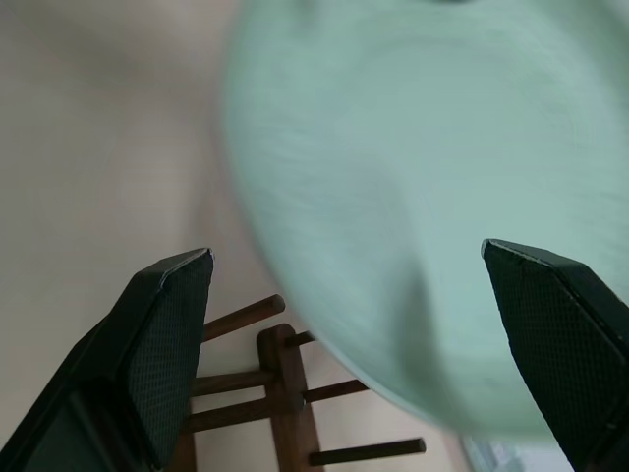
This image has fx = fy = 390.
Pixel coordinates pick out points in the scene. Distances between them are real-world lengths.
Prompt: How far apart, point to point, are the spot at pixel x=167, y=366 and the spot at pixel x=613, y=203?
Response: Roughly 18.0 centimeters

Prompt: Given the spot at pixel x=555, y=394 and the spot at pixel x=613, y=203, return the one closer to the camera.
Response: The spot at pixel x=555, y=394

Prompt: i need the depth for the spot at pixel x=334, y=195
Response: Roughly 12.4 centimeters

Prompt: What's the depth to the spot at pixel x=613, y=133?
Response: Roughly 16.6 centimeters

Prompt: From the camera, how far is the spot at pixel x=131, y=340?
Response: Roughly 6.2 centimeters

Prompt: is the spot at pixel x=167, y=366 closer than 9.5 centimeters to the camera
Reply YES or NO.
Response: YES

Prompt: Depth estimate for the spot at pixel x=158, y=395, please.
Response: Roughly 6.8 centimeters

